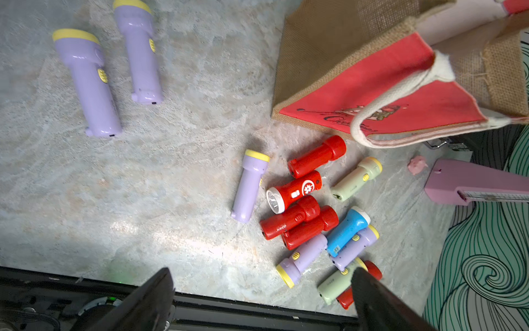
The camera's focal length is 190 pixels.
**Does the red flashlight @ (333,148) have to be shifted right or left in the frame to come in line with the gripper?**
Left.

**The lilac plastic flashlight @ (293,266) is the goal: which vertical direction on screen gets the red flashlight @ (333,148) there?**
Down.

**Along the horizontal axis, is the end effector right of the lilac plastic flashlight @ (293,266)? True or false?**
False.

